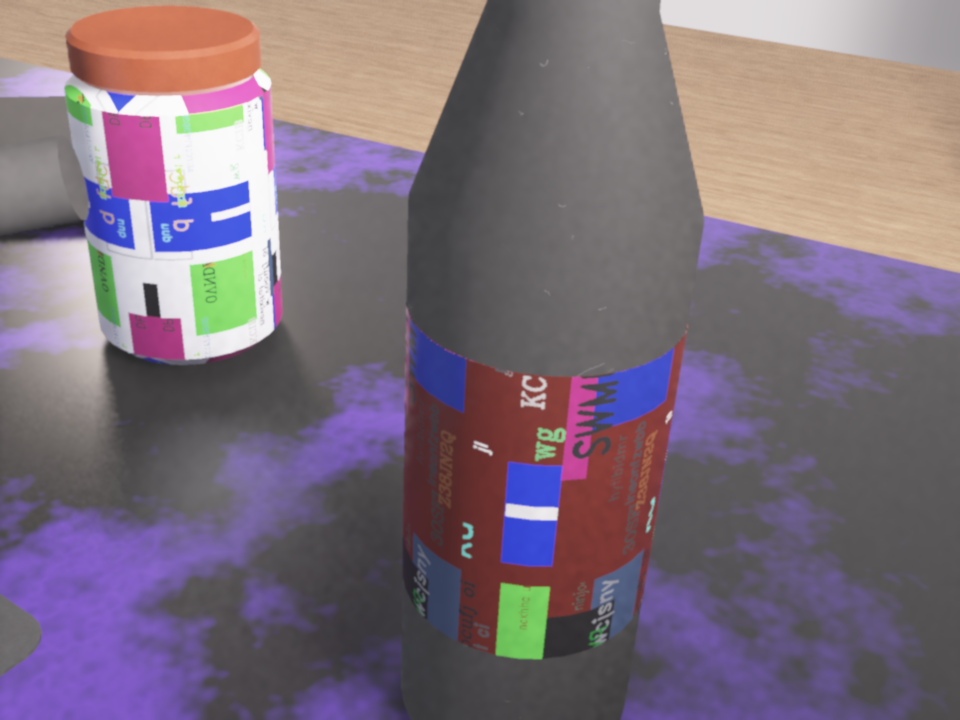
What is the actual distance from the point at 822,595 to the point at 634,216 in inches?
7.03

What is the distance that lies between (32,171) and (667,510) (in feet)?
0.710

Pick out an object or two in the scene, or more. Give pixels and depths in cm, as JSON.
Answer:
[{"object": "jar", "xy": [177, 180], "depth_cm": 37.9}]

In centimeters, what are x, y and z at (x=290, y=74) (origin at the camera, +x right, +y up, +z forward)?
(-66.2, 99.8, 383.6)

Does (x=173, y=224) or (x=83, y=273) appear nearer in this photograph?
(x=173, y=224)

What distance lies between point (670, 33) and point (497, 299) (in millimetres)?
4641

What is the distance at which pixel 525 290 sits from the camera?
0.658 ft

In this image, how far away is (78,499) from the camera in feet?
1.151

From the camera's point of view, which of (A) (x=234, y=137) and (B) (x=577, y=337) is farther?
(A) (x=234, y=137)

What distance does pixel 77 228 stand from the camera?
524 millimetres

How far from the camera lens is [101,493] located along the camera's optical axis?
354mm

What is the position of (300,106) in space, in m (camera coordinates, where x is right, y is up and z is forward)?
(-0.580, 0.819, 3.546)

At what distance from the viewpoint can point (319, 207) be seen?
558 millimetres

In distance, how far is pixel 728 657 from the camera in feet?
1.002

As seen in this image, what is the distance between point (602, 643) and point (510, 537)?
0.139 feet

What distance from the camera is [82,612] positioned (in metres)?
0.308

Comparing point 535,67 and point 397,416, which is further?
point 397,416

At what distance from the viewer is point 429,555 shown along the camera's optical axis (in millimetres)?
246
